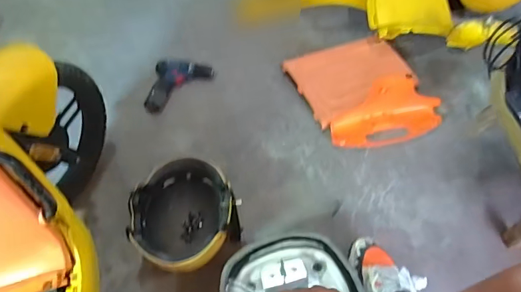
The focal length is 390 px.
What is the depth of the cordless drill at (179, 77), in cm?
120.1
